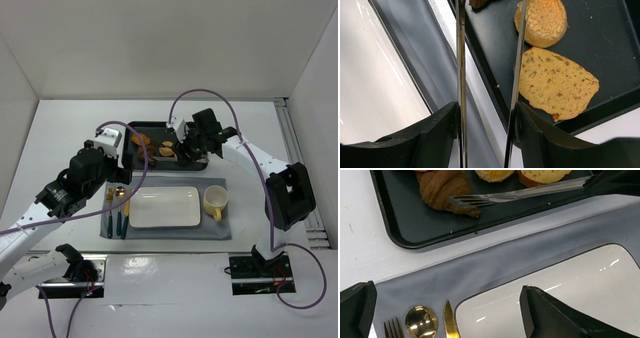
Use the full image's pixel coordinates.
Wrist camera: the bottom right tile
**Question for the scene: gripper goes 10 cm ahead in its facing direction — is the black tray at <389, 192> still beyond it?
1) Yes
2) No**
1

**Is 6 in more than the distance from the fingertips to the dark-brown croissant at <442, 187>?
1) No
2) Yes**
1

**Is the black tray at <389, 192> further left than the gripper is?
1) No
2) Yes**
2

